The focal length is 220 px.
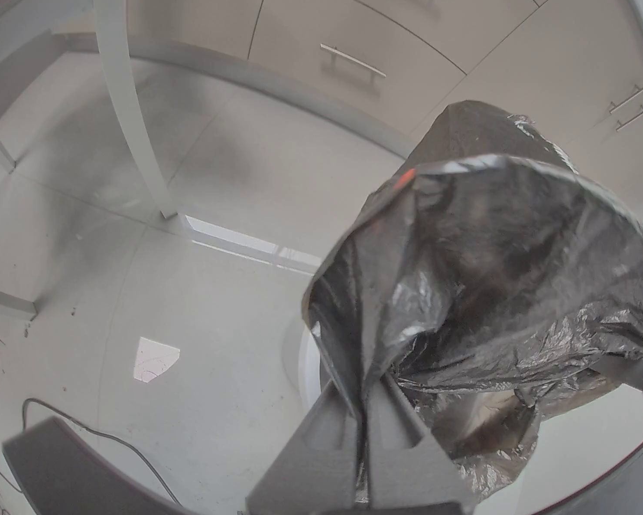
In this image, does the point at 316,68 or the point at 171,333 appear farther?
the point at 316,68

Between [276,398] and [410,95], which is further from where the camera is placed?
[410,95]

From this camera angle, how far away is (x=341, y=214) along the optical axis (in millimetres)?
515

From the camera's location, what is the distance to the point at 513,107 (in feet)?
1.135

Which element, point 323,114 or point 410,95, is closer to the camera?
point 410,95

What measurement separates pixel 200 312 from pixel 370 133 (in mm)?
628

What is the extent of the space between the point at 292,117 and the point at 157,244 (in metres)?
0.454

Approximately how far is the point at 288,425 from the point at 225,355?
0.546 ft

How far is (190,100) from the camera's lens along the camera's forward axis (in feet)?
1.488

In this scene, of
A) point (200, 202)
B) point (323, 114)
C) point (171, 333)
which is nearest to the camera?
point (171, 333)

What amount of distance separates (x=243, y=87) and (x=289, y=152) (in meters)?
0.265

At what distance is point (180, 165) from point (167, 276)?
22.7cm

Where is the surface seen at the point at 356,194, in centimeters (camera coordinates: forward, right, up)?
(54.8, 8.8, 16.1)

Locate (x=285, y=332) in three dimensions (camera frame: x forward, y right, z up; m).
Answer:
(0.392, -0.066, -0.134)

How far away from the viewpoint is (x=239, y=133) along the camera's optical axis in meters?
0.479

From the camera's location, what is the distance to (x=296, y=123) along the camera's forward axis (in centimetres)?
54.7

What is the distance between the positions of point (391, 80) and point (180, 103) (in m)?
0.518

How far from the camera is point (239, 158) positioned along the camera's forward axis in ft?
1.513

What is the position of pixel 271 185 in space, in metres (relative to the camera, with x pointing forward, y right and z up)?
(0.471, -0.110, 0.154)

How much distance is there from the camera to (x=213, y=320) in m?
0.358

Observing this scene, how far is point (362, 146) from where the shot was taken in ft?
2.000

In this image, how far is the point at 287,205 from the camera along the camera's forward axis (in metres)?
0.471

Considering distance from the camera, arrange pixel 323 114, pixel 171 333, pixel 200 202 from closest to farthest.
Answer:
pixel 171 333, pixel 200 202, pixel 323 114
